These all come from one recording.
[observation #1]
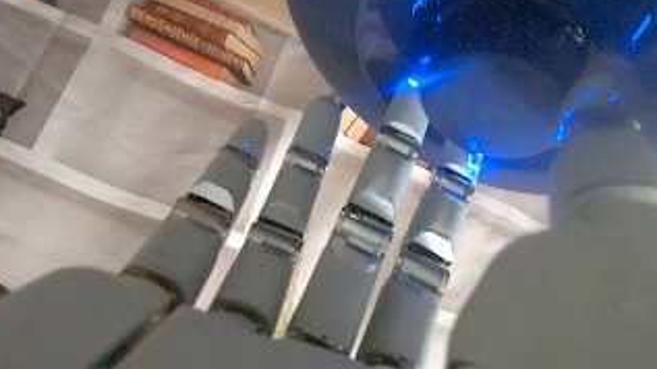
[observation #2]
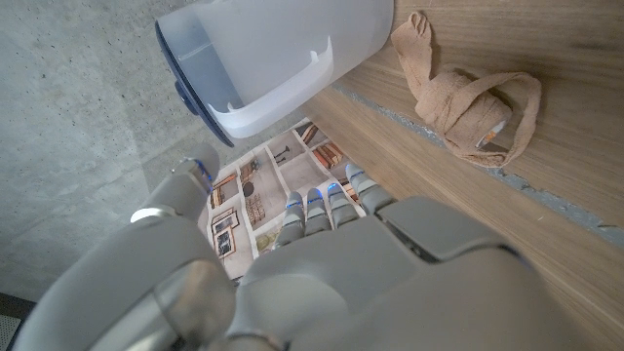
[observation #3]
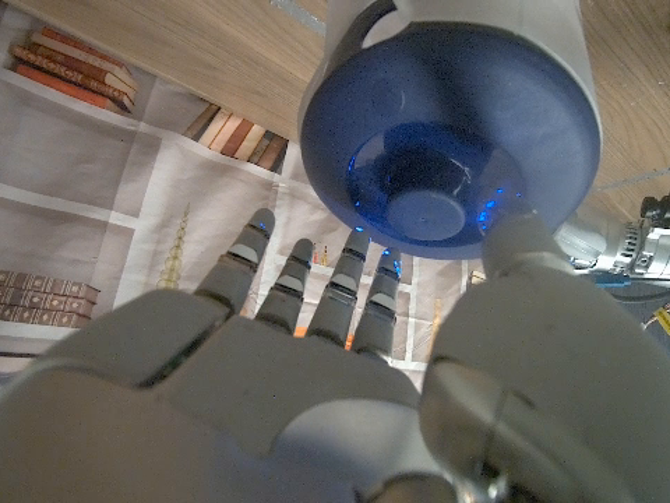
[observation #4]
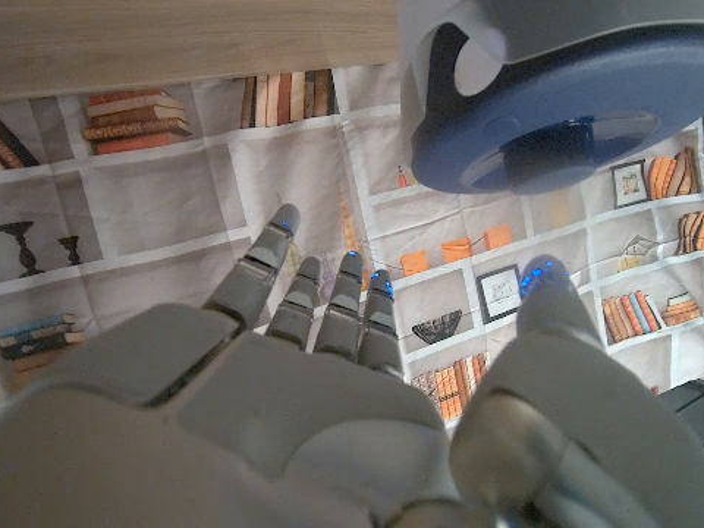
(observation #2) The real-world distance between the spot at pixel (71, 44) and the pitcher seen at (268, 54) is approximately 85.1 centimeters.
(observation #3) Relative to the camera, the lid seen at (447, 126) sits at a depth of 11.7 centimeters.
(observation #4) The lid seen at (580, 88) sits 13.1 centimeters from the camera.
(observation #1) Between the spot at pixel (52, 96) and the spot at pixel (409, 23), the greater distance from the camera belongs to the spot at pixel (52, 96).
